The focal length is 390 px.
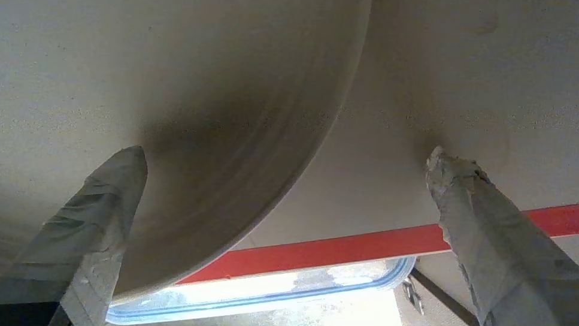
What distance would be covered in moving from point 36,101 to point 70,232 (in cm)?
7.9

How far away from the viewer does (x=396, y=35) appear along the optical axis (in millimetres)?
138

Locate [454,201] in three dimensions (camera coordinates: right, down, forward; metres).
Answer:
(0.043, 0.010, 0.105)

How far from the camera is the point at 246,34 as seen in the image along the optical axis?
13.4 centimetres

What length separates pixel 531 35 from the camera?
14.2 cm

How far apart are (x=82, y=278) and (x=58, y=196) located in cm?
7.4

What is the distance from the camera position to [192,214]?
12.9cm

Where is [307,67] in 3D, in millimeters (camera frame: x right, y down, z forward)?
(5, -30, 125)

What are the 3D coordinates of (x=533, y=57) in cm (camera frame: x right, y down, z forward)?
(8.4, -3.6, 14.2)

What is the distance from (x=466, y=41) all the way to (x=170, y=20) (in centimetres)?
10.3

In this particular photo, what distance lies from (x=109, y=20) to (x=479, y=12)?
12.9 cm

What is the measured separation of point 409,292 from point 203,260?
1.366 ft

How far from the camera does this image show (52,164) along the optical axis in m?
0.136

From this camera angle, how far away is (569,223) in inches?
5.45

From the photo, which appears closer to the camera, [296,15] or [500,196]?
[500,196]

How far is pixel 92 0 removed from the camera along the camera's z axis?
13.4 cm

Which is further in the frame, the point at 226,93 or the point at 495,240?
the point at 226,93

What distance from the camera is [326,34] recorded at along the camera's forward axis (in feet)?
0.398

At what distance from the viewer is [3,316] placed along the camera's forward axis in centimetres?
6.4

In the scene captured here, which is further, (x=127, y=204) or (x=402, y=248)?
(x=402, y=248)
